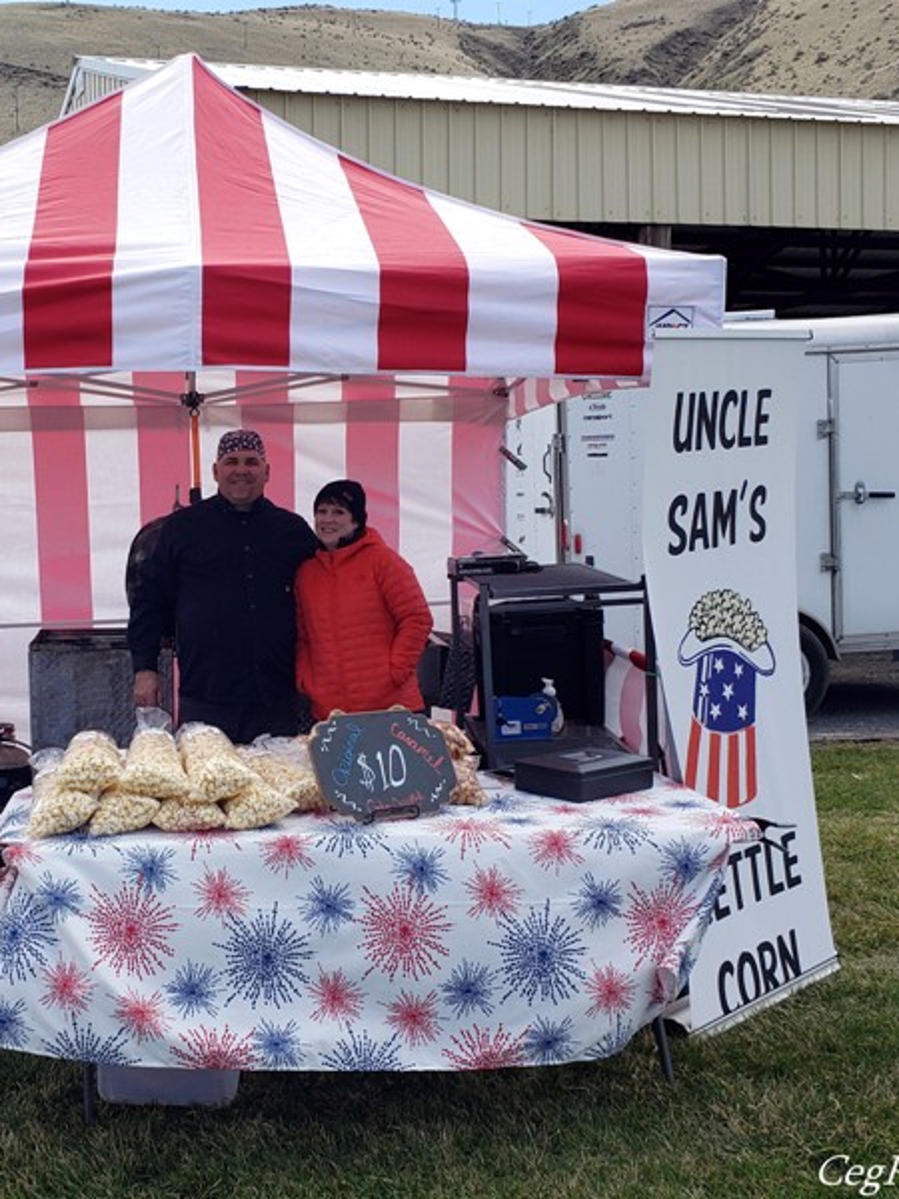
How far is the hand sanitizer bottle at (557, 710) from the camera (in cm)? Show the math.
Edges: (546, 678), (560, 733)
Physical size ≈ 16.3 cm
Apparent size = √((560 - 546)² + (733 - 678)²) = 57 px
Focal length ≈ 1500 px
Distance from the camera = focal length · physical size / apparent size = 1500 · 16.3 / 57 = 428.9 cm
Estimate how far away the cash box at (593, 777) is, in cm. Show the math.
Edges: (513, 774), (655, 774)
Physical size ≈ 36.5 cm
Apparent size = 655 - 513 = 142 px
Distance from the camera = focal length · physical size / apparent size = 1500 · 36.5 / 142 = 385.6 cm
